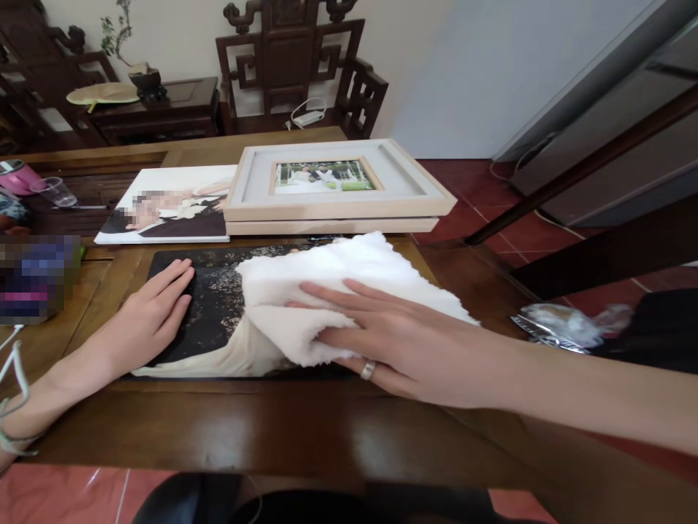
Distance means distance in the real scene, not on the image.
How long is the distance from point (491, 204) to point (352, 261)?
1814mm

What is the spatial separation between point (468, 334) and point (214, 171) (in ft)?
1.54

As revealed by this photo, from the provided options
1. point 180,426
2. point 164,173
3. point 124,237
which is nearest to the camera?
point 180,426

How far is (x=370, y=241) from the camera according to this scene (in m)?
0.27

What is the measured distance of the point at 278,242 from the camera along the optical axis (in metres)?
0.32

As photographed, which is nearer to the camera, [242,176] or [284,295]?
[284,295]

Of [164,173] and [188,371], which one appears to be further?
[164,173]

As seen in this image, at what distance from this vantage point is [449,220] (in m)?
1.72

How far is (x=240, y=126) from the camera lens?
39.87 inches

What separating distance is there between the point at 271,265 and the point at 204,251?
110 mm

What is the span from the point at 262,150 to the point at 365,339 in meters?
0.44

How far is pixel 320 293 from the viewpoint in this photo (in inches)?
9.07

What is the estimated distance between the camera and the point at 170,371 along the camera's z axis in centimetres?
16.6

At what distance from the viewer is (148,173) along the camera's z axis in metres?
0.34

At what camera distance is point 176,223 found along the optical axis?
28.4 centimetres

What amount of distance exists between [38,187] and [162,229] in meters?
0.40

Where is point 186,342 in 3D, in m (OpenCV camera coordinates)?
(-0.148, 0.105, 0.185)

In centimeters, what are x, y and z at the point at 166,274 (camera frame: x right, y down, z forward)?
(-19.1, 1.8, 20.6)

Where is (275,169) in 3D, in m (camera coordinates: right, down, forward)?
(-0.113, -0.203, 0.378)

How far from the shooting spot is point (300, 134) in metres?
0.59

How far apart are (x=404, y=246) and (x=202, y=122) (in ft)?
3.12

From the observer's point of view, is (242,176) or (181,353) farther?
(242,176)

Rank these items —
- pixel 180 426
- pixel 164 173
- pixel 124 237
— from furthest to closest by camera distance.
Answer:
1. pixel 164 173
2. pixel 124 237
3. pixel 180 426
